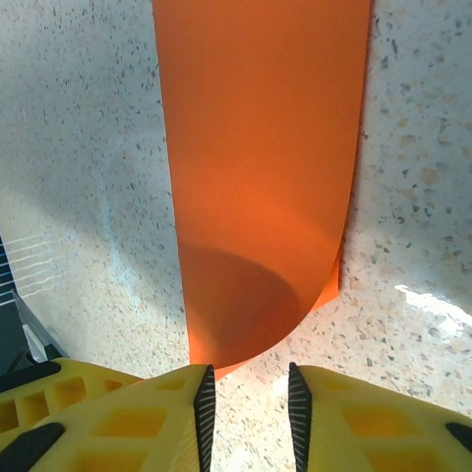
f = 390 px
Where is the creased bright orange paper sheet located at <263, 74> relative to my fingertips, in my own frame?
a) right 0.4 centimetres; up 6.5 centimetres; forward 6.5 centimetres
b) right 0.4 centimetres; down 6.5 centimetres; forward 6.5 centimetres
a
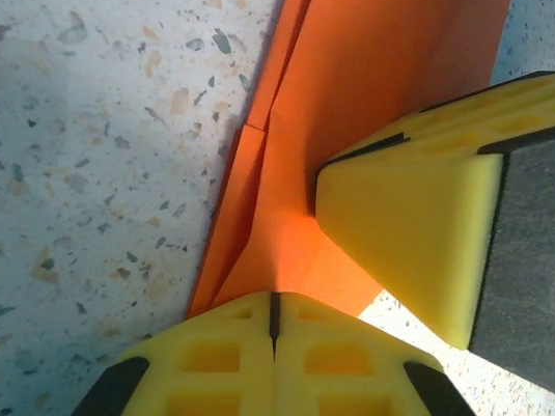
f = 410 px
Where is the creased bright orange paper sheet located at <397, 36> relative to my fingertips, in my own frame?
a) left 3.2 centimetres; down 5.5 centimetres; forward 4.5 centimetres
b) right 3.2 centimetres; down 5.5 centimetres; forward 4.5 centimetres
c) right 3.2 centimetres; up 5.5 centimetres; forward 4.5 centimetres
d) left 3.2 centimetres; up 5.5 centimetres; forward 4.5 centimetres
c
